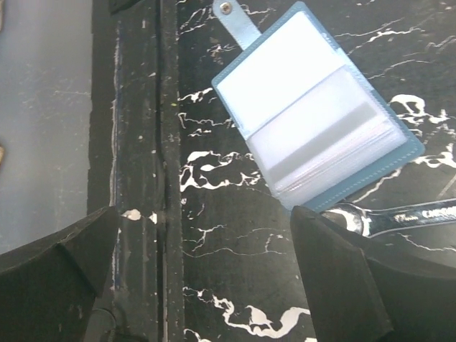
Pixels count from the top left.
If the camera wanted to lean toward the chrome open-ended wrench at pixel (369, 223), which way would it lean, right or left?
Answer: right
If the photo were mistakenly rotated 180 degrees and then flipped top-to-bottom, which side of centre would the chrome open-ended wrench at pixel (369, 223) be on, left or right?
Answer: left
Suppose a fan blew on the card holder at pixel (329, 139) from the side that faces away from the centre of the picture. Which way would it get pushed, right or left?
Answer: left
